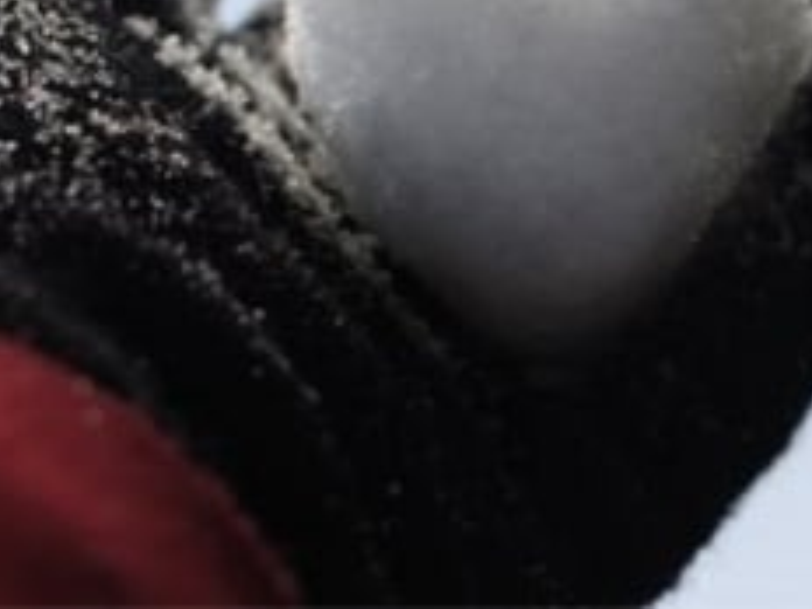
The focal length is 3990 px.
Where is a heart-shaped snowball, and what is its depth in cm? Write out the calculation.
Pixel: (547, 89)
Opposite edges: (309, 110), (806, 61)
Apparent span = √((806 - 309)² + (110 - 61)²) = 499 px
Actual span ≈ 7.0 cm
Distance from the camera = focal length · actual span / apparent span = 3990 · 7.0 / 499 = 56.0 cm
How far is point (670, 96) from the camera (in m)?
0.563
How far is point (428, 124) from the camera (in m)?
0.557
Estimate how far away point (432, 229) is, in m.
0.565
